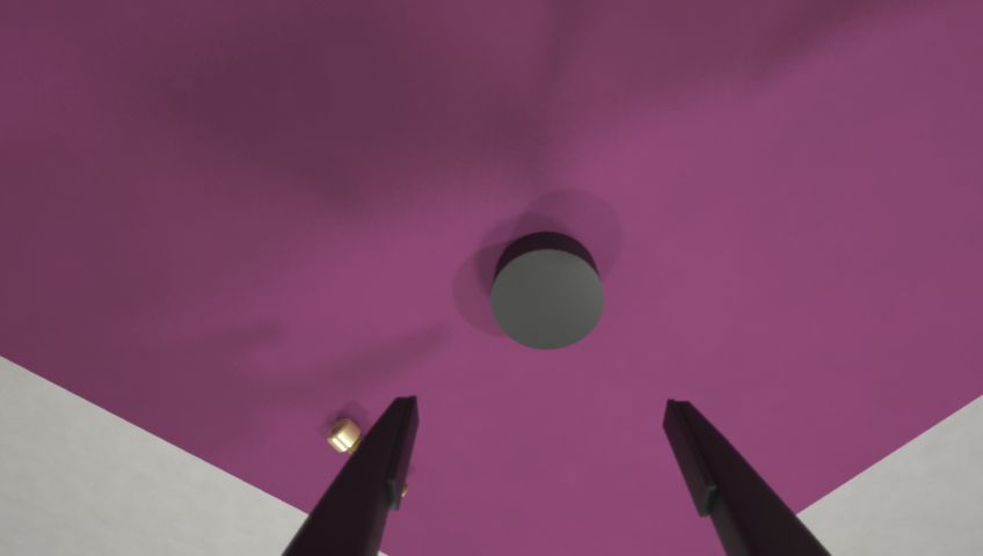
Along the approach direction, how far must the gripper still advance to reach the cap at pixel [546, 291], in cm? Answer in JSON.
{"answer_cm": 7.0}
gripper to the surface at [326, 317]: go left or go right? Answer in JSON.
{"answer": "left"}
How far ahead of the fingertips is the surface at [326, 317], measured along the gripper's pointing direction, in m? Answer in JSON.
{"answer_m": 0.097}
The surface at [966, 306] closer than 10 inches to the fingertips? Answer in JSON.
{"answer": true}
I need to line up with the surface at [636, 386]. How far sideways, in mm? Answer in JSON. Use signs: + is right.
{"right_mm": 57}
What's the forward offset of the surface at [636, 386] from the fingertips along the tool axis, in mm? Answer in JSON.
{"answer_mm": 88}
